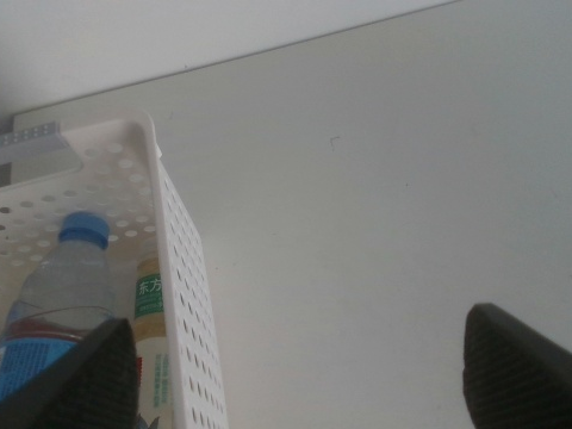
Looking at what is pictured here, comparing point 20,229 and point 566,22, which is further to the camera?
point 566,22

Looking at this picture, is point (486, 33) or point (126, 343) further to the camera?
point (486, 33)

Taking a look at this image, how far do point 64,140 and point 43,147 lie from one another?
0.051 ft

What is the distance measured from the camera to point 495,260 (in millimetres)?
393

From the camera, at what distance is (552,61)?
1.533ft

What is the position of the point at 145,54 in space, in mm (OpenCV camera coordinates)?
(-130, -149, 503)

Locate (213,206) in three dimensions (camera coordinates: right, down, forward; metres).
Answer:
(-0.061, -0.007, 0.453)

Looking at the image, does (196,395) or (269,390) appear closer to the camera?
(196,395)

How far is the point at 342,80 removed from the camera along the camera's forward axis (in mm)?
495

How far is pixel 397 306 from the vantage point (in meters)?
0.388

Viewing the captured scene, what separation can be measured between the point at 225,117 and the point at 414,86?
17.2 cm

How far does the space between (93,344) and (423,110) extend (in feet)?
1.347

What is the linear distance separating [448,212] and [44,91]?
39.1 centimetres

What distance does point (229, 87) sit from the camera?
51.4 centimetres

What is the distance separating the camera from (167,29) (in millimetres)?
481

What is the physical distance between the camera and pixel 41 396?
84 mm

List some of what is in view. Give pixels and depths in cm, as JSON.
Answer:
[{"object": "basket", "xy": [175, 257], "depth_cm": 28.5}]

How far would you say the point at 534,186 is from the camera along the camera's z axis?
41.5cm
